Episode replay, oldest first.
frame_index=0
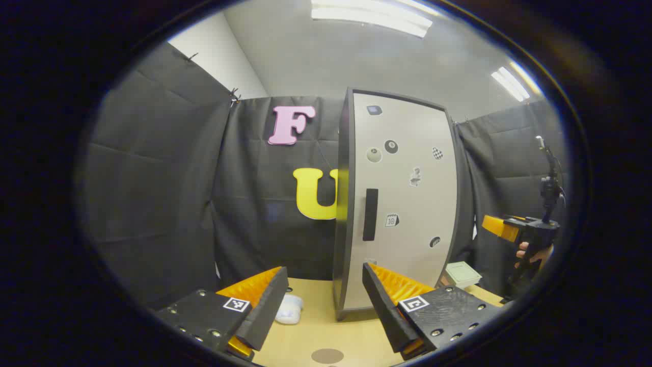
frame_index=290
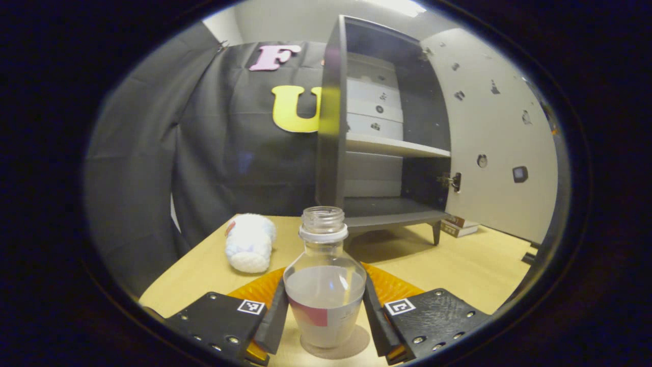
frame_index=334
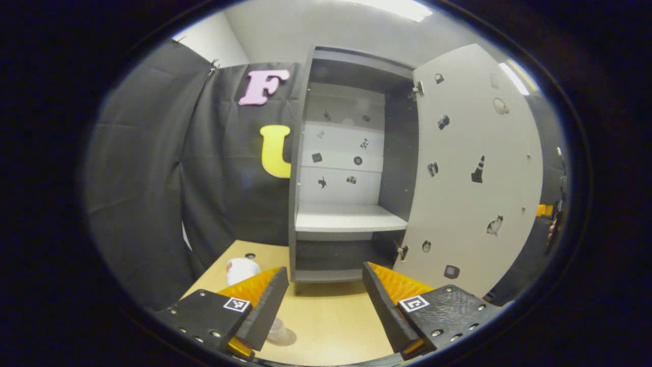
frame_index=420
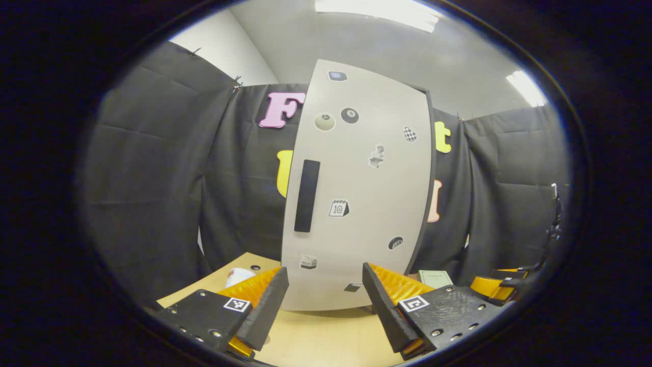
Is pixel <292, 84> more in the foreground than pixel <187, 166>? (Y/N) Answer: N.
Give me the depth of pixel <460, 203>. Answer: Roughly 84.7 centimetres.
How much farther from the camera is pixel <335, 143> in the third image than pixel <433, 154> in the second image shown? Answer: 28.1 centimetres.
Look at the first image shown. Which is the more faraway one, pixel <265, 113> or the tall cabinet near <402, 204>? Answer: Pixel <265, 113>.
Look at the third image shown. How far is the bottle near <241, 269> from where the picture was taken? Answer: Roughly 45.9 centimetres.
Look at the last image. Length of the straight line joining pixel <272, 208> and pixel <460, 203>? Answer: Roughly 125.8 centimetres.
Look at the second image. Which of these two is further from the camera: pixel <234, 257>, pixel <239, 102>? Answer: Pixel <239, 102>.
